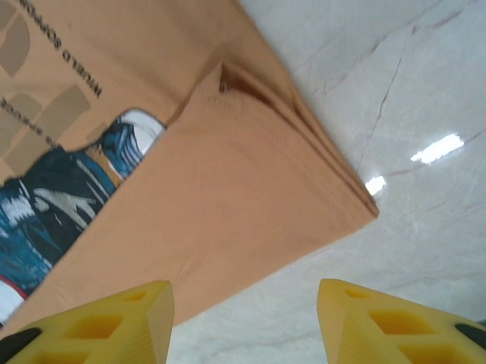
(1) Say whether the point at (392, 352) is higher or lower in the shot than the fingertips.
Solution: lower
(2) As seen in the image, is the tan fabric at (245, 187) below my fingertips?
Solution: no
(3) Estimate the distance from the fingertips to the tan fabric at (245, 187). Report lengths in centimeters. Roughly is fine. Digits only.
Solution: 10
